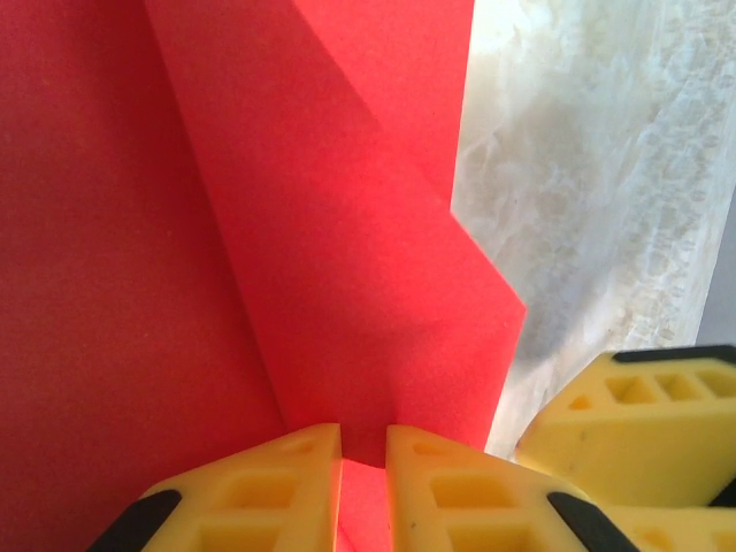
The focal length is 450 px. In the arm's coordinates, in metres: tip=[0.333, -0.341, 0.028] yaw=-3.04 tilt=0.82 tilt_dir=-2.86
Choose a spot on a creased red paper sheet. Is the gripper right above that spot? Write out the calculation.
Creased red paper sheet: pixel (384, 319)
Where the gripper would land: (362, 443)
Error right in the image ≈ 0.006 m
Error up in the image ≈ 0.027 m
Image right, in the arm's axes = (cos(yaw), sin(yaw)) = (cos(-3.04), sin(-3.04)) = (-0.995, -0.101)
Image up, in the arm's axes = (-sin(yaw), cos(yaw)) = (0.101, -0.995)
Move = error right × image right + error up × image up = 0.006 × (-0.995, -0.101) + 0.027 × (0.101, -0.995) = (-0.003, -0.027) m
Target = tip + move = (0.333, -0.341) + (-0.003, -0.027) = (0.330, -0.368) m
Length of the move = √((-0.003)² + (-0.027)²) = 0.027 m
Lined up (within 0.02 m)? 0.027 ≥ 0.02, so no
